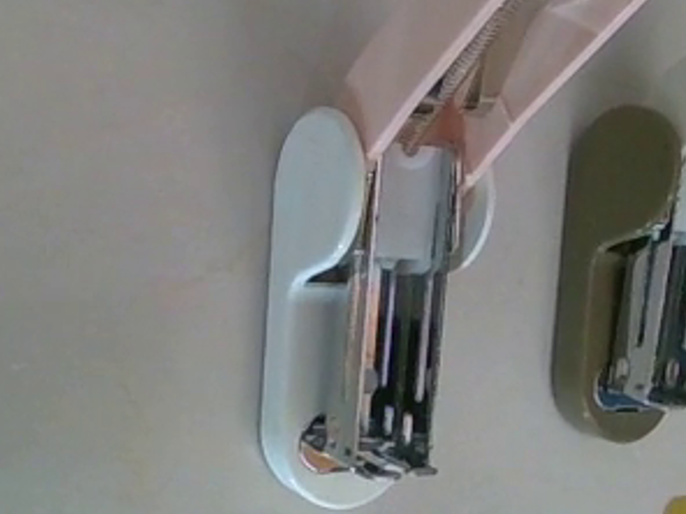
Q: Distance of the pink stapler at (392, 278) from camera < 300 millimetres?
A: yes
Q: Find the distance between the spot at pixel (114, 15) and the camera. Measure in mm. No need to be exact.
A: approx. 139 millimetres
Q: How much more distant from the viewpoint is the grey stapler at (673, 267) than the spot at pixel (228, 38)? Measure in mm. No need to be exact.
A: approx. 29 millimetres
Q: From the camera, how far is the spot at pixel (198, 156)? Measure in mm. No need to be exact.
A: approx. 147 millimetres
Q: For this image, determine the depth of the spot at pixel (163, 188). Measure in mm. No need to be exact.
A: approx. 145 millimetres
Q: What's the as-the-crow-flies distance from the pink stapler at (392, 278) to the grey stapler at (673, 267)? Measure in mm. No need to be exact.
A: approx. 65 millimetres
